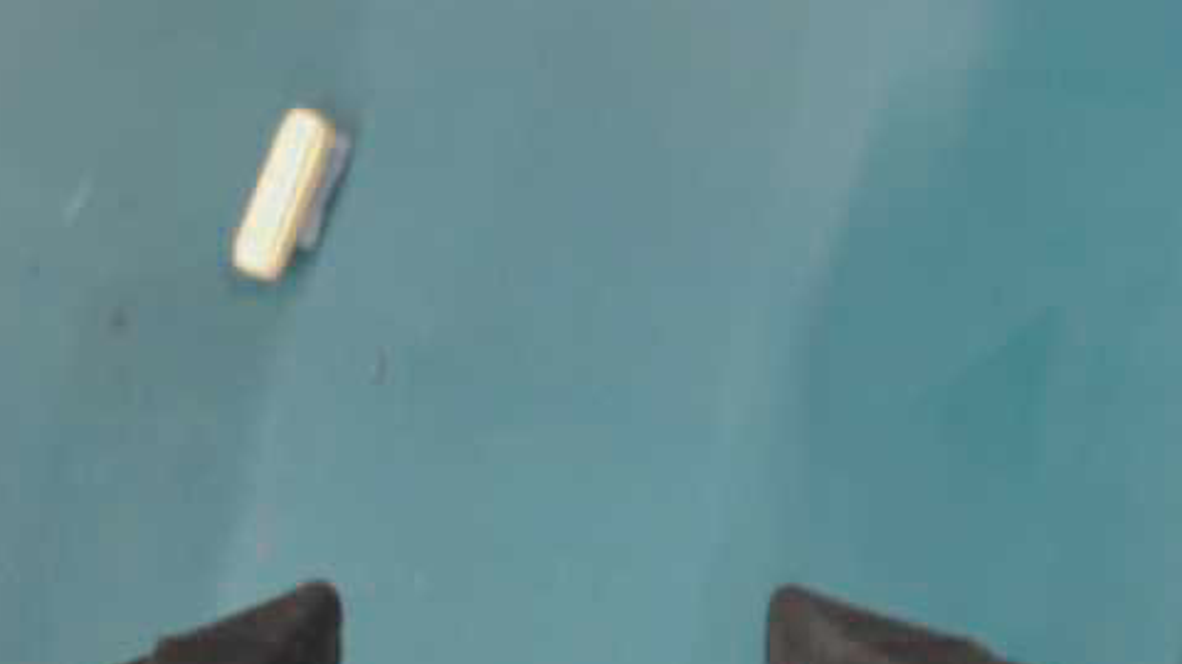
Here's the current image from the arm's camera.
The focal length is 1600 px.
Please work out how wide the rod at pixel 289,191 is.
0.5 in
